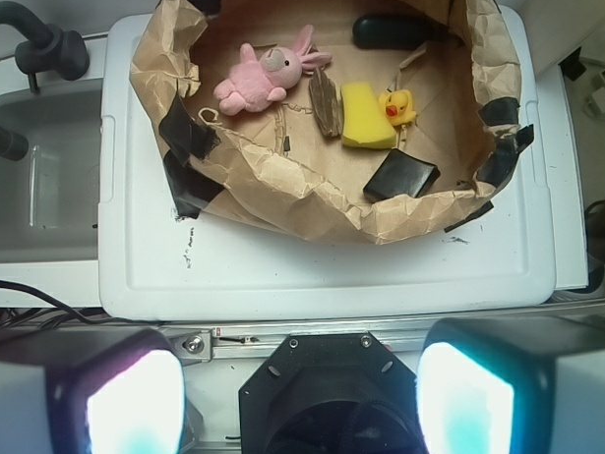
Query: Is the spot at pixel (408, 255) farther from the camera than the spot at pixel (175, 118), or is it the other way around?
Result: The spot at pixel (408, 255) is further.
Query: The white lid at (326, 268) closer than 40 centimetres to the lens? Reply YES or NO.
Result: YES
Query: Guess how far the pink bunny at (262, 76) is from the lens.
Result: Somewhere near 26.6 centimetres.
Query: Distance between the white lid at (326, 268) and the pink bunny at (262, 76) please
Result: roughly 17.0 centimetres
